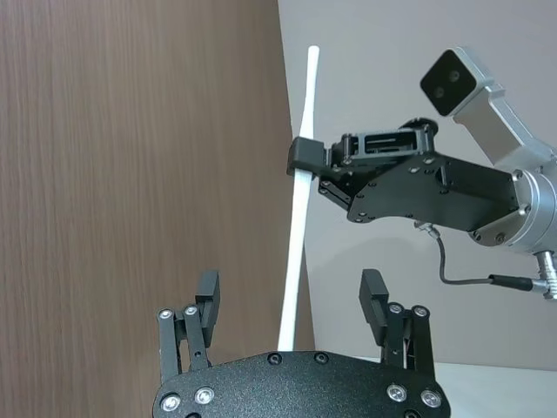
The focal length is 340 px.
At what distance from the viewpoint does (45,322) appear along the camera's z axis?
0.293 m

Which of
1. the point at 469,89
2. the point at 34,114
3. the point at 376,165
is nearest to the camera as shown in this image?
the point at 376,165

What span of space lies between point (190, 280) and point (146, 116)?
0.222 m

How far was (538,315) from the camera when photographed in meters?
0.619

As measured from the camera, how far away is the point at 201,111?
1.762ft

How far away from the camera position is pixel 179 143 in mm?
480

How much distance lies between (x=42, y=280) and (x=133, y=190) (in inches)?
5.42

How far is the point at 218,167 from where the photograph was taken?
1.831ft

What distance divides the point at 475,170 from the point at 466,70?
98mm

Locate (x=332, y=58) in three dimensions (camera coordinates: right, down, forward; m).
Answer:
(0.127, -0.353, 0.794)

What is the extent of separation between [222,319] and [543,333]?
580mm

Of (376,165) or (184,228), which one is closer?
(376,165)

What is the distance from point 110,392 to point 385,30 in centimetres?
79.8

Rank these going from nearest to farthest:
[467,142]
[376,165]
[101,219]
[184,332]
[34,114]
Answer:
[184,332] → [376,165] → [34,114] → [101,219] → [467,142]

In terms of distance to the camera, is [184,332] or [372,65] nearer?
[184,332]

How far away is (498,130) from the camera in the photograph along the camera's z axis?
0.259 m

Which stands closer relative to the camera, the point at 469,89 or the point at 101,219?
the point at 469,89

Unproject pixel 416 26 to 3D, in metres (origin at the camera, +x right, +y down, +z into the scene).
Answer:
(0.285, -0.378, 0.697)

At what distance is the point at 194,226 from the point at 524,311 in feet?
2.023

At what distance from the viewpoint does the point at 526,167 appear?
0.852 ft

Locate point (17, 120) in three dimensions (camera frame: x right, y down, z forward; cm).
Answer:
(-22.1, -7.7, 28.8)

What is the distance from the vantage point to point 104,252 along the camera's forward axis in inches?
13.84

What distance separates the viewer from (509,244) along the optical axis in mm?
219
